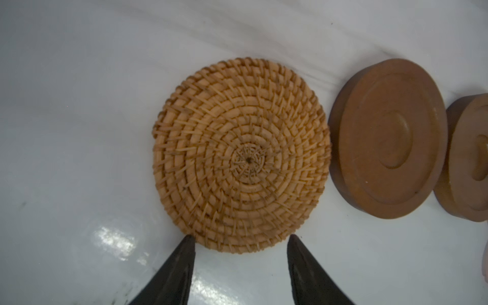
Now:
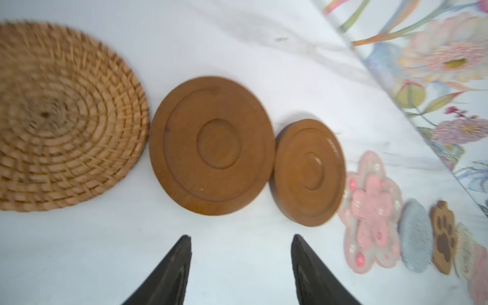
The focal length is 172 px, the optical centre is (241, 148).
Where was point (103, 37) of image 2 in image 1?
out of view
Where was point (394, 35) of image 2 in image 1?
out of view
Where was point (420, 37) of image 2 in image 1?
out of view
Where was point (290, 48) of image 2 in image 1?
out of view
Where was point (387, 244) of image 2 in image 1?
out of view
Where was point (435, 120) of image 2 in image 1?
out of view
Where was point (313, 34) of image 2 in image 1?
out of view
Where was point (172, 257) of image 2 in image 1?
on the gripper
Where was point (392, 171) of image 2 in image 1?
out of view
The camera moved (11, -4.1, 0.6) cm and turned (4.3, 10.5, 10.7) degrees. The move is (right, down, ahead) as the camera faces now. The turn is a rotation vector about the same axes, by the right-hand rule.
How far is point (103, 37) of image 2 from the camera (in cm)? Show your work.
Same point in image 1: out of view, so can't triangulate
Depth ≈ 12.3 cm
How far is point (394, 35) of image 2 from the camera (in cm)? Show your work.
Same point in image 1: out of view, so can't triangulate
Depth ≈ 26.2 cm
